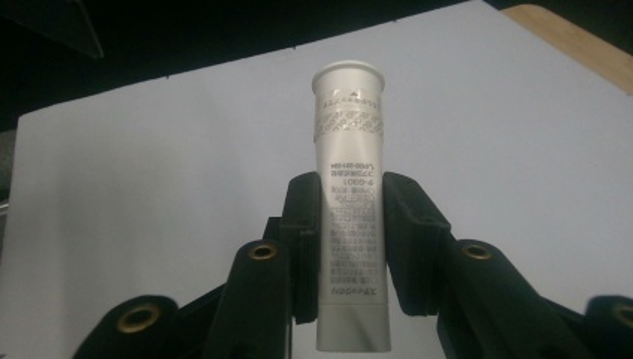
[request] What's the depth of the white plastic tube @ 350,195 in this frame? I need it in inches.
[reply] 3.4 inches
[request] Which is nearer to us in this shot, the point at 408,132 or the point at 362,283?
[reply] the point at 362,283
[request] What's the distance to the point at 172,253 from the camera position? I need it in inches.
[reply] 7.9 inches
[request] Give me the depth of the point at 32,174. I need it in inches.
[reply] 9.3 inches
